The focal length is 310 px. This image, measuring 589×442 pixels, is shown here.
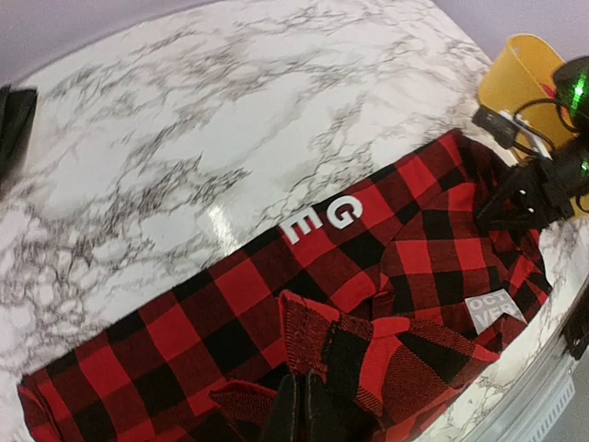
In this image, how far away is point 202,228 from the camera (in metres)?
0.291

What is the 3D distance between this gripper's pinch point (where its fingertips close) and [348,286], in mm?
178

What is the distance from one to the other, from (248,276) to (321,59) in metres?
0.311

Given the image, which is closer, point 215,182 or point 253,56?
point 215,182

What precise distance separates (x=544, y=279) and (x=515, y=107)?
0.250 m

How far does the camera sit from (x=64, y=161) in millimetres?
284

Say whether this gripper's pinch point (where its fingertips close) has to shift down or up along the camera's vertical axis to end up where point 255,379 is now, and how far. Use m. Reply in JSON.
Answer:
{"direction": "down", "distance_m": 0.079}

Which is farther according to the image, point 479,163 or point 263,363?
point 479,163

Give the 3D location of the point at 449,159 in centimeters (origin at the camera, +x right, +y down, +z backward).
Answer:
(17.9, -8.1, -33.7)

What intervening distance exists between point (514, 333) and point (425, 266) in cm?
14.5

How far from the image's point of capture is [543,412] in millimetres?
290

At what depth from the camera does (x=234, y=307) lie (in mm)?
267

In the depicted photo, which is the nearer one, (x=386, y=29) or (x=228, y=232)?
(x=228, y=232)

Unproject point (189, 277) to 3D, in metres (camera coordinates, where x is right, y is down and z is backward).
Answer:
(-0.104, 0.047, -0.275)

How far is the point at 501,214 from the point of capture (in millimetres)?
300

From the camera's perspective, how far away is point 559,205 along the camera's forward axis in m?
0.236

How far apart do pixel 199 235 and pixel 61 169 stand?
19.2cm

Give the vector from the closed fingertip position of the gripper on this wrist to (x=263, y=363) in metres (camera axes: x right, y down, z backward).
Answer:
(-0.033, 0.064, -0.157)

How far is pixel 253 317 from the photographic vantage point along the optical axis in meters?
0.267

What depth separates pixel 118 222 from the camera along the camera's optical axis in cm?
27.7

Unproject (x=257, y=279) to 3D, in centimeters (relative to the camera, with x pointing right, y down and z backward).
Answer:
(-3.9, 4.7, -27.7)

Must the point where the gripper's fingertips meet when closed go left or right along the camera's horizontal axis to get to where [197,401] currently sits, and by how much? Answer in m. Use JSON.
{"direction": "left", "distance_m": 0.090}

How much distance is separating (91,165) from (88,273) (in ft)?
0.401

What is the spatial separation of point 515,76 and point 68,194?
593mm

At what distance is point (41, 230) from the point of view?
0.256 meters

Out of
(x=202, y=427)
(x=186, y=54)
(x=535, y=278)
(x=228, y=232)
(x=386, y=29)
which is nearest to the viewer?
(x=202, y=427)

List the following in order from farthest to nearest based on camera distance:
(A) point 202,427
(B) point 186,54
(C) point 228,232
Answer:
(B) point 186,54
(C) point 228,232
(A) point 202,427
